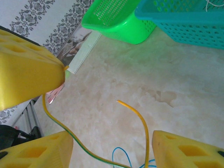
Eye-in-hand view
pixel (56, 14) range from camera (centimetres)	61
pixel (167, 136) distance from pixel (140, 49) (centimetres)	30
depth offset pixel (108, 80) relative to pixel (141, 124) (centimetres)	12
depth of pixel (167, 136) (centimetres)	8
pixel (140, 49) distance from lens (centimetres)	35
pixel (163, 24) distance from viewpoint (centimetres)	24
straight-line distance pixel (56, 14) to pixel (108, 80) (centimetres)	46
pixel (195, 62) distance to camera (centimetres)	25
